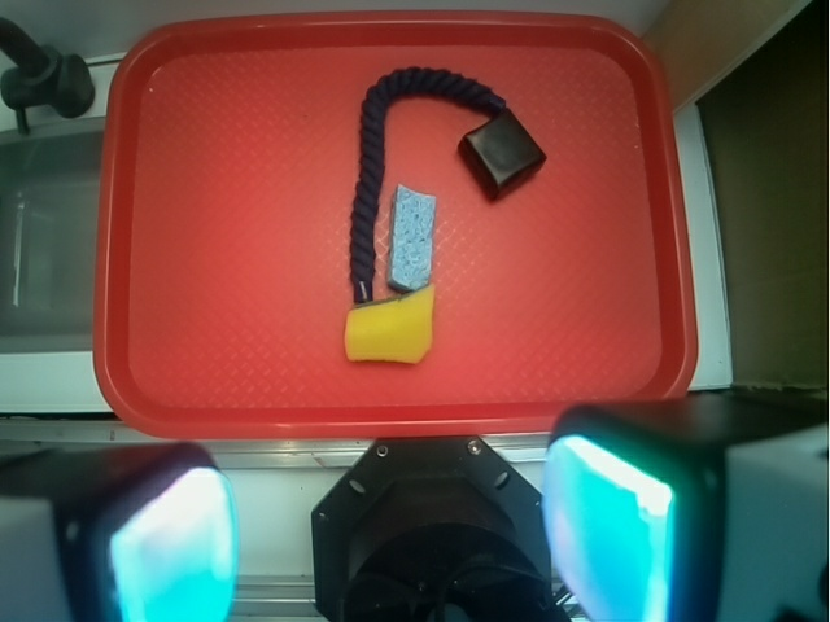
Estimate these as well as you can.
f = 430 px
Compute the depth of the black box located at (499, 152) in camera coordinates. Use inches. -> 11.6 inches
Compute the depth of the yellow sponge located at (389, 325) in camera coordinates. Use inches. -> 11.3 inches
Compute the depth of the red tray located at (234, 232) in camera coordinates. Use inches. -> 11.9 inches
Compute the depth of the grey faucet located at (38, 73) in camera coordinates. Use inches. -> 10.9 inches
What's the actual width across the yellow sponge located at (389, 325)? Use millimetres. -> 58 millimetres
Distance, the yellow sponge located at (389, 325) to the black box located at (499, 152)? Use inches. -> 5.6 inches
